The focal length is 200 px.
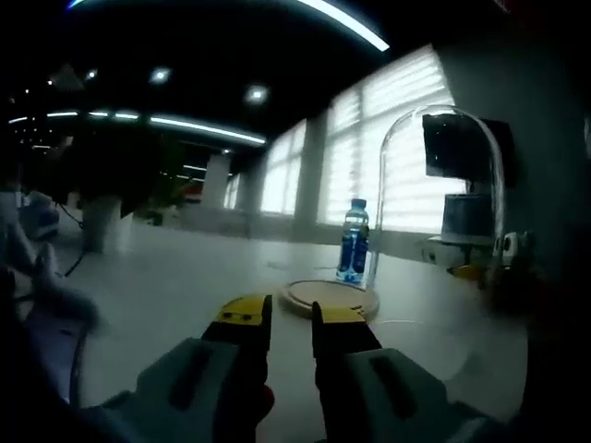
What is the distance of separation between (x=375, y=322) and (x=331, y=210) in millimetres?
2138

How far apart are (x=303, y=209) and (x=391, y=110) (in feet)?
6.185

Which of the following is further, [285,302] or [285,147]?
[285,147]

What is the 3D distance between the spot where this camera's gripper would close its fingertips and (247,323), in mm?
48

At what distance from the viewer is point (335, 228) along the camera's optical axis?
221.4 centimetres

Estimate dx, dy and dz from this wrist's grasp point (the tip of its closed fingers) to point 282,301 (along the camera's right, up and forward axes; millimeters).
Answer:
(-28, -98, 181)

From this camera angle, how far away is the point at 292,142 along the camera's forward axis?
386.5 centimetres

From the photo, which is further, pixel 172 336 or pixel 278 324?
pixel 278 324

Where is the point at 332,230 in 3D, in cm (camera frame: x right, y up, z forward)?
(38.5, -19.7, 226.0)

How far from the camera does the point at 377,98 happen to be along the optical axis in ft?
6.165

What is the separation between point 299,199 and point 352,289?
2.812m

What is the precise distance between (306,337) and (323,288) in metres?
0.162

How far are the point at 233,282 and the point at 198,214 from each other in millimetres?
851

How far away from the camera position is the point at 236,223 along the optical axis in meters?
1.164

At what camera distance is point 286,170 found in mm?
3863

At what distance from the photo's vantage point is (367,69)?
6.689ft

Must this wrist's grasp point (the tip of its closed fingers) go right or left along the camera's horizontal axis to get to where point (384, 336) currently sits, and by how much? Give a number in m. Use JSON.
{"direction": "right", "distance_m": 0.113}

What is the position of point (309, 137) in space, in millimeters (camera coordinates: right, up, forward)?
(171, 1308, 3219)

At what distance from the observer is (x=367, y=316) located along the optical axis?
0.869 feet

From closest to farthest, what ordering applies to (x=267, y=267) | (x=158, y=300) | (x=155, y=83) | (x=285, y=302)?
(x=158, y=300), (x=285, y=302), (x=267, y=267), (x=155, y=83)

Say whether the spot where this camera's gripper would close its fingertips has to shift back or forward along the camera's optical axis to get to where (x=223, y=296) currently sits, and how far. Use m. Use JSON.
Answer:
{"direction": "forward", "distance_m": 0.159}

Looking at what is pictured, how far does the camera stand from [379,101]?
185.1 cm

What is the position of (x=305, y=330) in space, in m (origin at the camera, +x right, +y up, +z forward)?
(0.007, -0.148, 0.215)

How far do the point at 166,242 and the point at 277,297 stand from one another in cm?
53.8

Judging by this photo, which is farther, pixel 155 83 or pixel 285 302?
pixel 155 83

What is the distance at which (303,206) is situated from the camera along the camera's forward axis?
9.805 ft

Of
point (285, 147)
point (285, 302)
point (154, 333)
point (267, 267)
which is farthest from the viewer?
point (285, 147)
